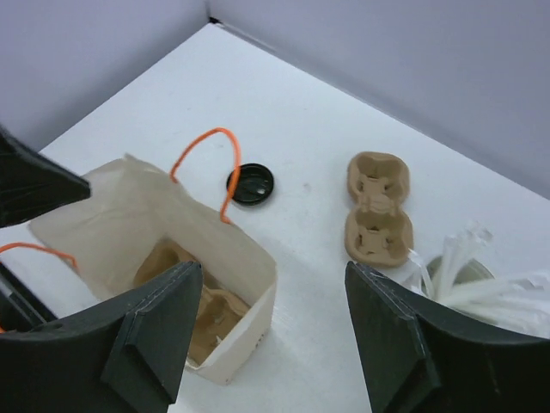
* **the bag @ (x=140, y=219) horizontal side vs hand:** left
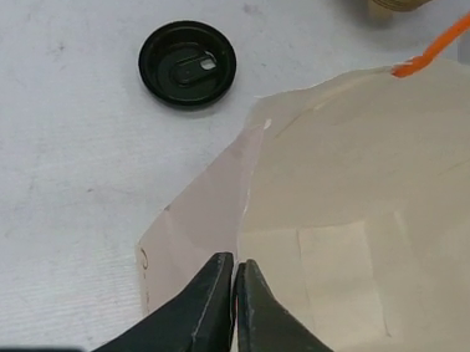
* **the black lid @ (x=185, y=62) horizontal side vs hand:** left
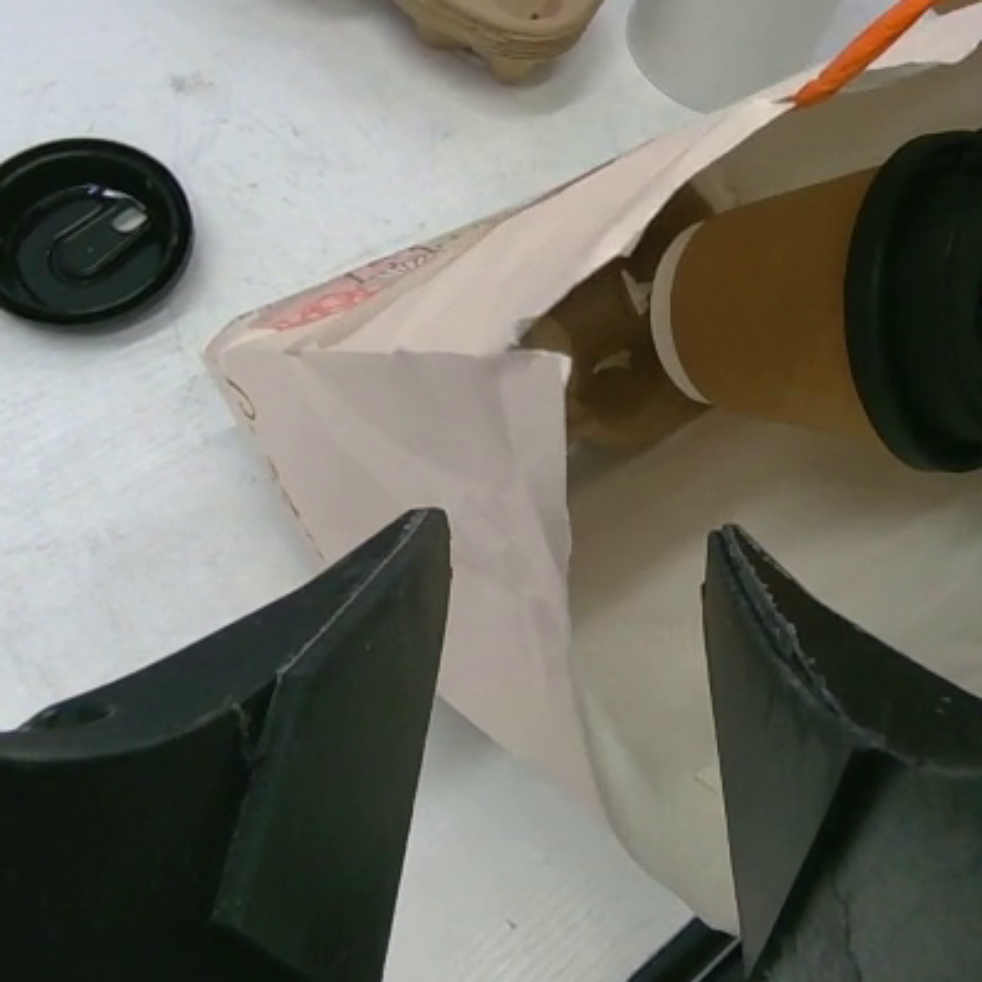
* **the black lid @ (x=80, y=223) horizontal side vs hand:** left
